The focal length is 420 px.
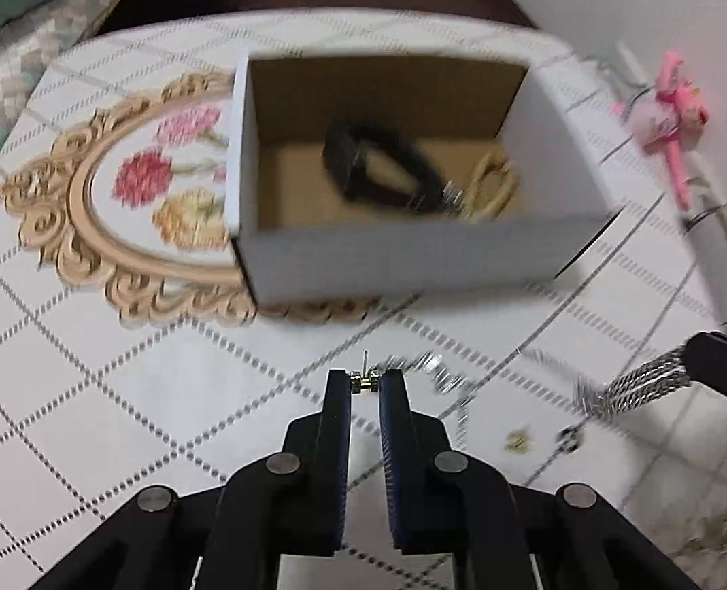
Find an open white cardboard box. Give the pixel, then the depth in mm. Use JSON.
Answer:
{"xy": [413, 253], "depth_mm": 179}

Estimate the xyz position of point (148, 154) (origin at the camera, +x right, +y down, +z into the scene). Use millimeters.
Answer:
(-146, -94, 245)

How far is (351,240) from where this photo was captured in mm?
160

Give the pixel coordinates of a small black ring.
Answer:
(567,438)

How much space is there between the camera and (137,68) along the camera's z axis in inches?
11.14

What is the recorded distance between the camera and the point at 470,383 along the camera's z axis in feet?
0.672

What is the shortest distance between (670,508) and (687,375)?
0.398 ft

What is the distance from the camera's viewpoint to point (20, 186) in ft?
0.737

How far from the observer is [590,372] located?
21.3 centimetres

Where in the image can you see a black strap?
[377,173]

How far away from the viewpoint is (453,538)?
0.069m

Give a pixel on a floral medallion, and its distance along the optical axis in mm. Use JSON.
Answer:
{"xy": [140, 198], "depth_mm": 230}

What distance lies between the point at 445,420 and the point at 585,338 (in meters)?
0.101

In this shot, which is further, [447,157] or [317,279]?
[447,157]

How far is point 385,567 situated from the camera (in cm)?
16.4

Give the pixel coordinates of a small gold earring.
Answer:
(363, 381)

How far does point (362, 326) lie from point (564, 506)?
15.3cm

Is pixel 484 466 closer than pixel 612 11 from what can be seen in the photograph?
Yes

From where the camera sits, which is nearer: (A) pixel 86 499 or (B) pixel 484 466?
(B) pixel 484 466

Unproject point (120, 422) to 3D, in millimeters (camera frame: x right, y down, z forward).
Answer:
(-121, 65, 176)

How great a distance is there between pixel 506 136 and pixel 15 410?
357 mm

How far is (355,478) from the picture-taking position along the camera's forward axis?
0.595 feet
